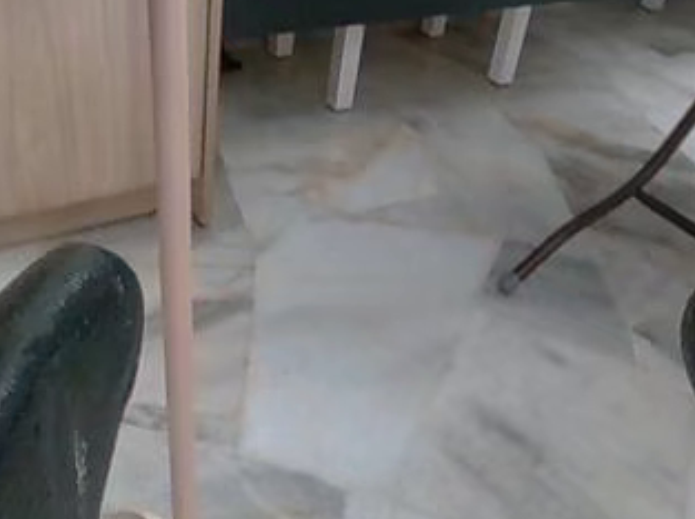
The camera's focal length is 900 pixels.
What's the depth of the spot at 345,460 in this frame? The depth is 1020 millimeters.
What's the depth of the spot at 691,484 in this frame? The depth is 1070 millimeters.
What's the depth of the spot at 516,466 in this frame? The depth is 1050 millimeters.
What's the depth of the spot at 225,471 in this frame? The depth is 981 millimeters.
